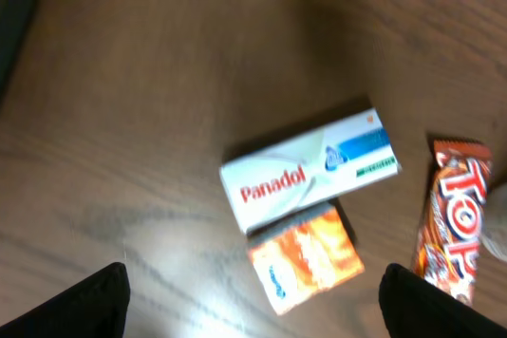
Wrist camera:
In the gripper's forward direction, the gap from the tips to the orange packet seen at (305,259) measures 3.9 inches.
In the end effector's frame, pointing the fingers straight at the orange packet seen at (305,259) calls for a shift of 1.5 inches right and 3.2 inches down.
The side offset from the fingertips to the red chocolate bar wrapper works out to 5.8 inches right.
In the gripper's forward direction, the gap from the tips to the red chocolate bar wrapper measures 4.5 inches.
